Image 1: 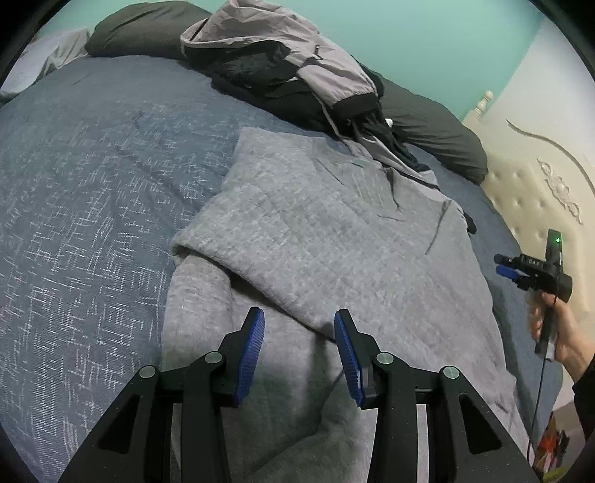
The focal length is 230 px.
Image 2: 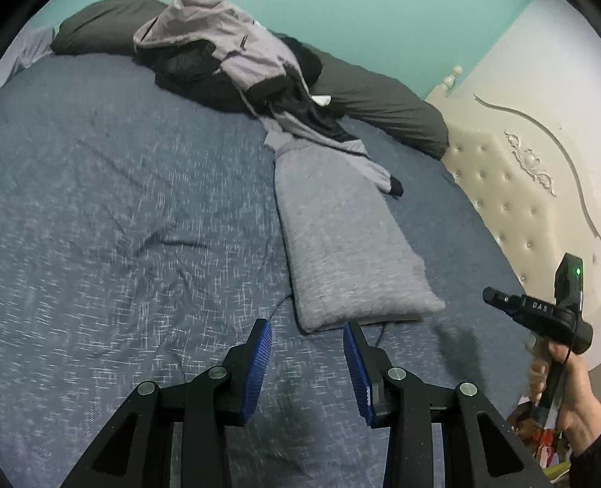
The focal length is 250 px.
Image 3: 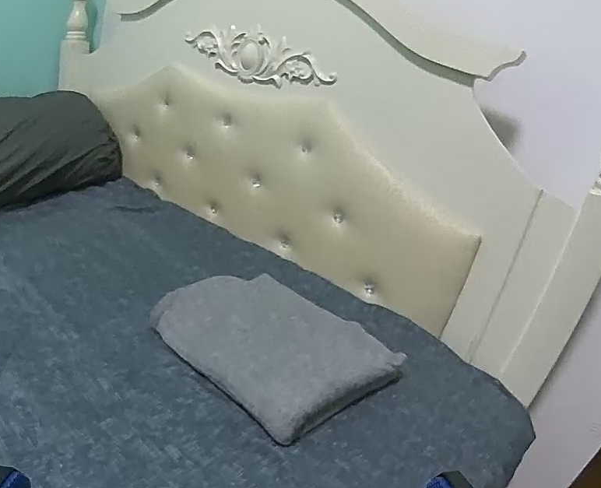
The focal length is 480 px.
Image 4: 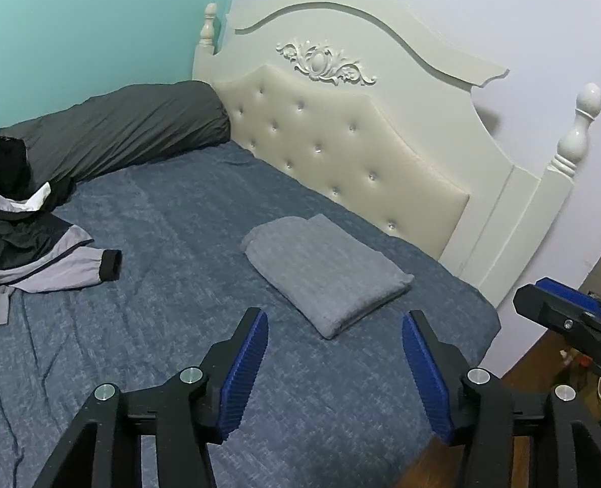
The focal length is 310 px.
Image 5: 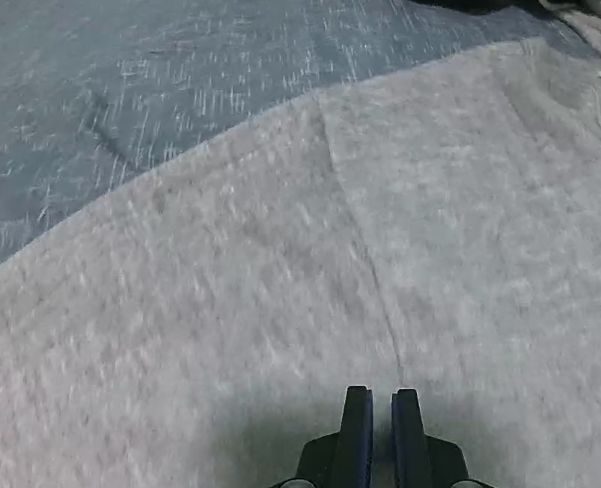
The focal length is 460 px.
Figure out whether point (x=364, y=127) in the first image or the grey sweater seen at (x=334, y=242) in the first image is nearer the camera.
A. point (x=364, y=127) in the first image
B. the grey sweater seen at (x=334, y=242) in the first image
B
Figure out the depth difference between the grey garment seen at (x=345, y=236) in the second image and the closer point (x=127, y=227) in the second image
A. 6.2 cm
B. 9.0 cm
B
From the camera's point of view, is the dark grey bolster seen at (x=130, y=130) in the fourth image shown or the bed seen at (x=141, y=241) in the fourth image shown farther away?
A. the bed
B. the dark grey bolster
B
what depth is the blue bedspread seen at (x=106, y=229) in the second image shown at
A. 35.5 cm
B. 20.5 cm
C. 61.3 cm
B
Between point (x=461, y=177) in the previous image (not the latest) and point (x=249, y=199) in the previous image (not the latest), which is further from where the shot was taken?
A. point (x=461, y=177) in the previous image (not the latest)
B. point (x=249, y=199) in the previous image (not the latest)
B
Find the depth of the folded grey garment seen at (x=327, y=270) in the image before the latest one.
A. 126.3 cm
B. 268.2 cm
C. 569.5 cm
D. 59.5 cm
D
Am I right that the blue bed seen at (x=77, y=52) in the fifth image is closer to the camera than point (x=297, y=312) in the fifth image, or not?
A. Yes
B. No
B
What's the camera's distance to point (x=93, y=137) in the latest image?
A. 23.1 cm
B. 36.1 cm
A
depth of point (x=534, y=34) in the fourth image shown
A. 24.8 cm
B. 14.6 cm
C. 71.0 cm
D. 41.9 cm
D
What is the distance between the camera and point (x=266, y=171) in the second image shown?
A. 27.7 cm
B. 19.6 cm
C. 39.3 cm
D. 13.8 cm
C
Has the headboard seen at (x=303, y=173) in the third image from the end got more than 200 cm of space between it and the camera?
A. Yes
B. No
B
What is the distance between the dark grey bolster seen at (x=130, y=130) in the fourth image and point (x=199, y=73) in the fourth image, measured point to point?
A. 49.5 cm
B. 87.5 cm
A
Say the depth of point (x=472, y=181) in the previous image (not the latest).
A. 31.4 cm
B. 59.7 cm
B
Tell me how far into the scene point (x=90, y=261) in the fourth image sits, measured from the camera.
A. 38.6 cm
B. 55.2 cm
B
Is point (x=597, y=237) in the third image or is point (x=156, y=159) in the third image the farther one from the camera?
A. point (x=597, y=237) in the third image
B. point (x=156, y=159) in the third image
B
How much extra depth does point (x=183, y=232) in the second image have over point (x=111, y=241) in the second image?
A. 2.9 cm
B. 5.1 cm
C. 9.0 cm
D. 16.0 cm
B
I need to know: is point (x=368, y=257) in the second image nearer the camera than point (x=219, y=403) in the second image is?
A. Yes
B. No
B
